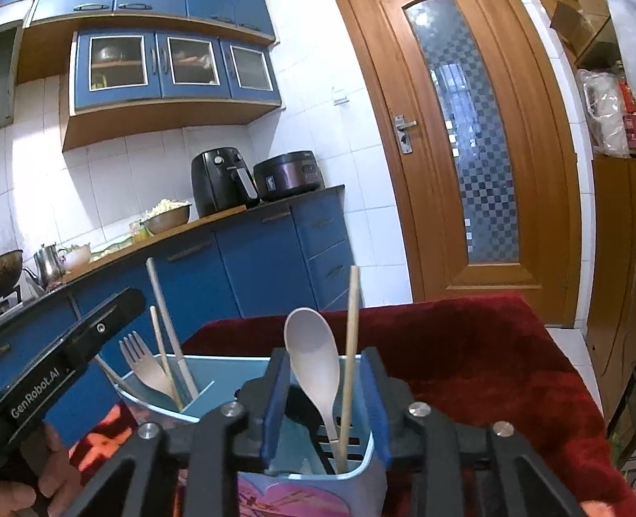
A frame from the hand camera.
Kindly provide the distance between the fork at (x=145, y=368) and the caddy at (x=364, y=478). Tell me briefly. Answer: 0.190 meters or so.
Guess how far the fork at (x=145, y=368) is from the lens. Tell me briefly. Answer: It's roughly 0.195 meters from the lens.
Length of the straight line joining the air fryer at (x=222, y=182) and the point at (x=337, y=293)? Tell me briefly. Answer: Straight line: 0.736 meters.
What's the as-the-crow-flies distance from the spoon at (x=313, y=357) to the wooden door at (x=462, y=147)? Tell me briefly. Answer: Best guess: 1.214 meters.
Between the air fryer at (x=222, y=182) and the spoon at (x=313, y=357), which is further from where the shot was taken? Tell me briefly. Answer: It's the air fryer.
Estimate the extra distance from the camera to the wooden door at (x=462, y=147) compared with the caddy at (x=364, y=478). Tell me briefly. Answer: It's 0.935 meters farther away.
Is the point at (x=281, y=186) out past 3 meters from the camera? Yes or no? Answer: no
depth from camera for the red cloth at (x=485, y=357)
Tell me briefly. Answer: Approximately 0.242 meters.
